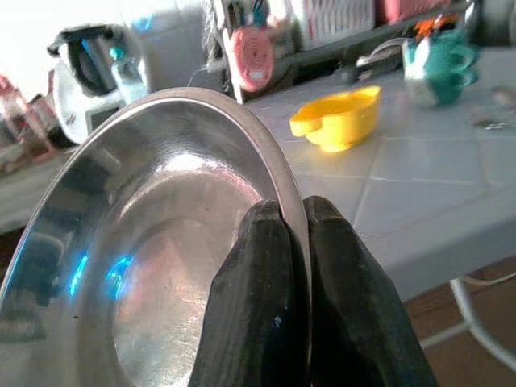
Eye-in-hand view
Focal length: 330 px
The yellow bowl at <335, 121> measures 11.1 centimeters across.
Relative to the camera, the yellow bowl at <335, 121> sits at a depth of 39.2 centimeters.
